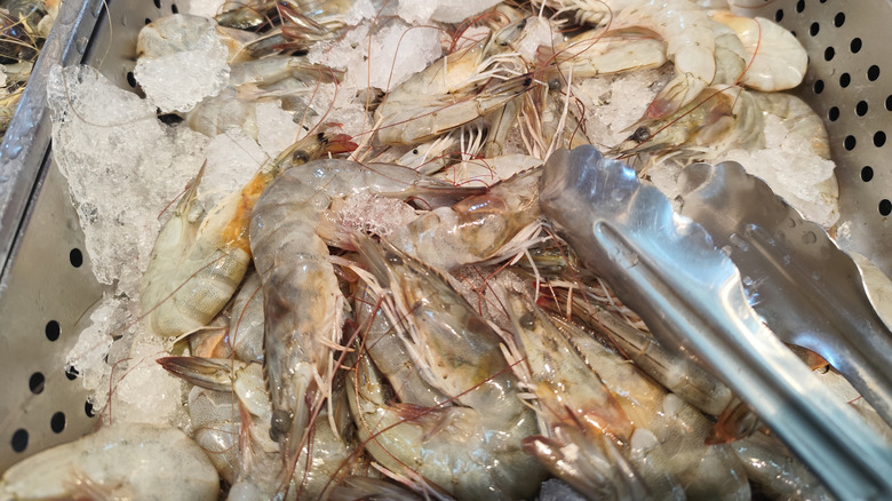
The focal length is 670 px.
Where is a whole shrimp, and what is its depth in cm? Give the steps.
Location: (310, 280)
Opposite edges: (285, 468), (342, 161)
Span in the image = sqrt((342 - 285)**2 + (468 - 161)**2) = 312 px
True span ~ 10.5 cm
Depth = focal length * true span / span in the image = 670 * 10.5 / 312 = 22.5 cm
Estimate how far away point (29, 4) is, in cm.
33.9
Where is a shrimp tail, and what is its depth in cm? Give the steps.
Location: (201, 371)
Opposite edges: (156, 360), (231, 378)
Span in the image = sqrt((231 - 156)**2 + (378 - 360)**2) = 77 px
True span ~ 2.6 cm
Depth = focal length * true span / span in the image = 670 * 2.6 / 77 = 22.6 cm
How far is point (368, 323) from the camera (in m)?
0.220
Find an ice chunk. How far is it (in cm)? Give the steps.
Location: (118, 167)
Opposite edges: (88, 66), (134, 295)
Span in the image = sqrt((134 - 88)**2 + (295 - 66)**2) = 234 px
True span ~ 8.7 cm
Depth = focal length * true span / span in the image = 670 * 8.7 / 234 = 24.9 cm
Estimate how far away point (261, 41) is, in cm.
32.3
